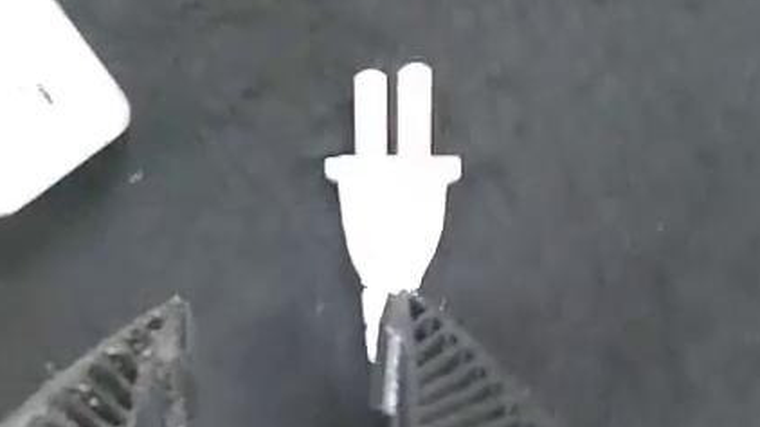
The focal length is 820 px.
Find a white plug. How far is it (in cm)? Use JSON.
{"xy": [391, 195], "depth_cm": 14.8}
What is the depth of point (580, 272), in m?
0.161
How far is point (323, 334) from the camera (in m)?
0.155
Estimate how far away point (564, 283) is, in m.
0.161
